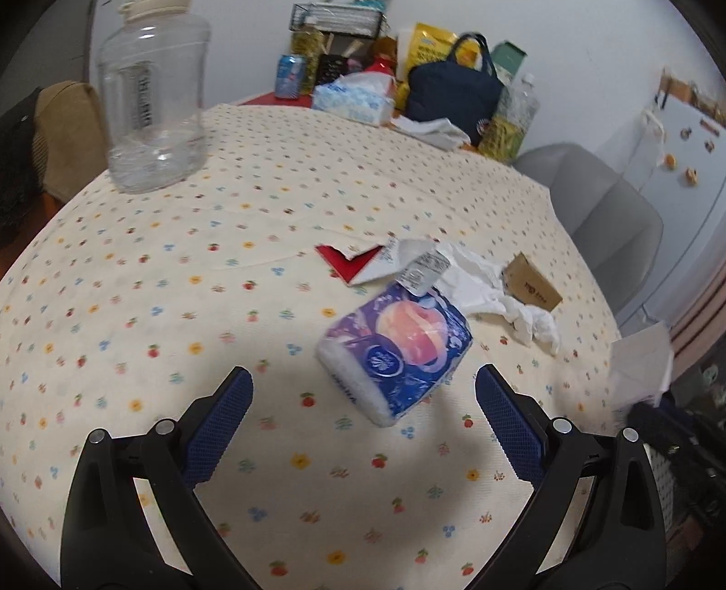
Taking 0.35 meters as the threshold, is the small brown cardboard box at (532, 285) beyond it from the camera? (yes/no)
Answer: No.
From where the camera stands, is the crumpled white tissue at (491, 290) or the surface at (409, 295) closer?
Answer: surface at (409, 295)
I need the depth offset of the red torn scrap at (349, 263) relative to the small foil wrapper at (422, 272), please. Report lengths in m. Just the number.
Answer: 0.034
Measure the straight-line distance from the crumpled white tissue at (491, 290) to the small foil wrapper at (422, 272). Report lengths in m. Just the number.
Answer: 0.073
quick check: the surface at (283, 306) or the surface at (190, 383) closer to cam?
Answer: surface at (190, 383)
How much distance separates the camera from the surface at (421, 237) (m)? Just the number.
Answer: 0.239
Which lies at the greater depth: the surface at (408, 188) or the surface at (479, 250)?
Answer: surface at (408, 188)
